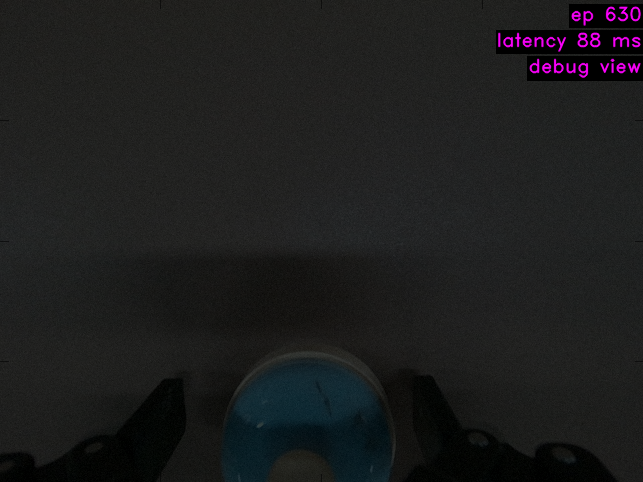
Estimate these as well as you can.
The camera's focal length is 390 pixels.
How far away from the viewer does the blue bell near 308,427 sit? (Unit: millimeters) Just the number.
118
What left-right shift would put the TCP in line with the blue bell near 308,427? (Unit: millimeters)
right: 6
